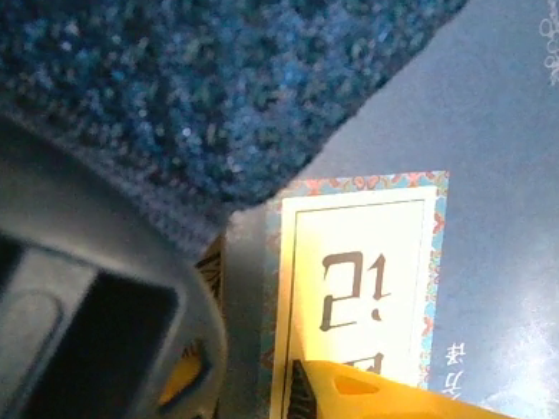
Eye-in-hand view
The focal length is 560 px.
Query: What's the z-distance of the surface at (399, 238) from the camera in m? Round it. Just the number.
Result: 0.10
Query: Measure the surface at (313, 221) to the surface at (399, 238), straight line. Use m. Round it. Just the number.
Result: 0.02
Query: how far away is the surface at (367, 207) from the camera in this shot
Use m. Round it. Just the number.
Result: 0.10
Query: What's the range from the camera to the surface at (334, 283) in m? Round it. Just the number.
Result: 0.10
Query: How far away does the surface at (313, 221) sit from the point where this was shot in m? Round it. Just the number.
Result: 0.09
Query: Say the depth of the surface at (350, 313). Use m. Round it. Just the number.
Result: 0.10
